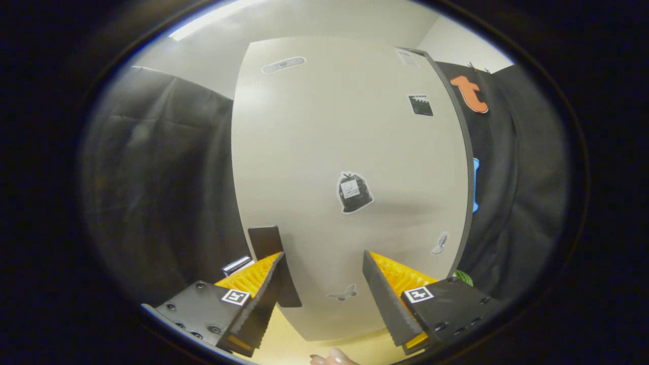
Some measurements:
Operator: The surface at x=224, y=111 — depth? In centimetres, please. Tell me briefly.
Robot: That's 76.9cm.
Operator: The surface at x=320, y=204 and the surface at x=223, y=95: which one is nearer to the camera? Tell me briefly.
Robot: It's the surface at x=320, y=204.
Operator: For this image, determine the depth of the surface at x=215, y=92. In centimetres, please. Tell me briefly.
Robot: I'd say 64.8cm.
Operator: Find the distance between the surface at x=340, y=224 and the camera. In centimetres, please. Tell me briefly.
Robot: Approximately 15.5cm.
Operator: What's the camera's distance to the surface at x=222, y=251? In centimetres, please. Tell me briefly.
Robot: Its depth is about 69.3cm.
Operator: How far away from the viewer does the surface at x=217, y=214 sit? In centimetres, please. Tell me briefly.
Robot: The depth is 72.5cm.
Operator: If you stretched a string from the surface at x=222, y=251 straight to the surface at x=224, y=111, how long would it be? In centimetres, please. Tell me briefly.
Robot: Roughly 94.1cm.
